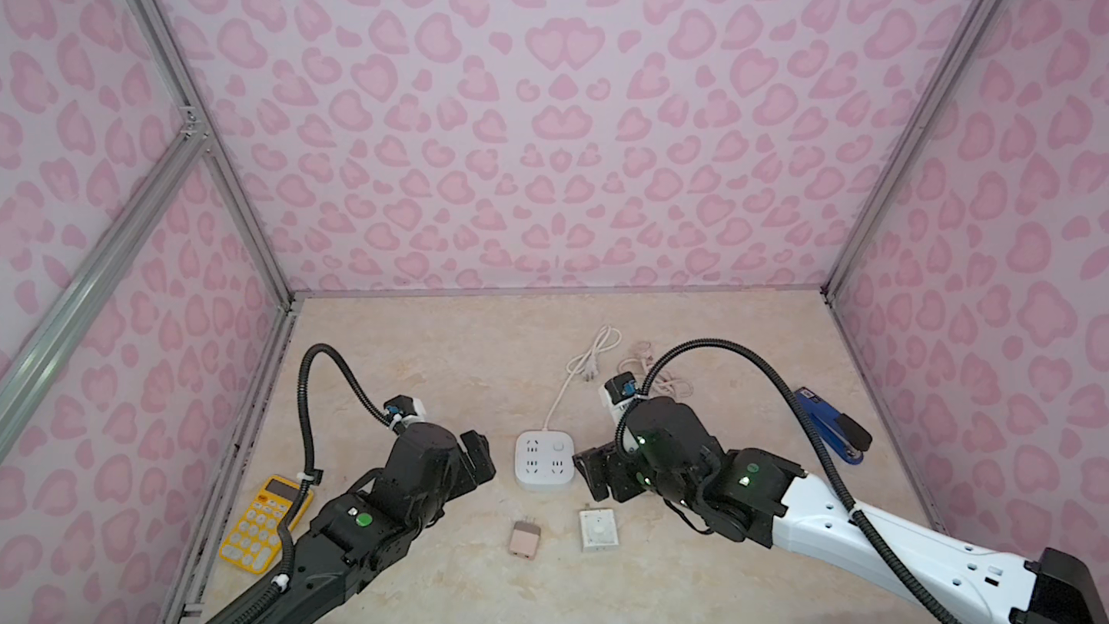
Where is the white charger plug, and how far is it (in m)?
(599, 526), 0.876 m
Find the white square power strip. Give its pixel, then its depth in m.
(544, 459), 0.951 m
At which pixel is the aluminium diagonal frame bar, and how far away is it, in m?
(188, 137), 0.914 m
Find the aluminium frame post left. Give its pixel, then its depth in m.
(197, 124), 0.927 m
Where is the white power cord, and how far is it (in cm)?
(579, 364), 109.4 cm
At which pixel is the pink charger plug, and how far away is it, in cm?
(526, 534), 88.1 cm
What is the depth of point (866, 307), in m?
1.16
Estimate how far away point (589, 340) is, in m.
1.14
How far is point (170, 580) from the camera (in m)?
0.90
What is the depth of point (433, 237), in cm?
115.7
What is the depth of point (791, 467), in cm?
54.9
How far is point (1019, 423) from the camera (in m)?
0.82
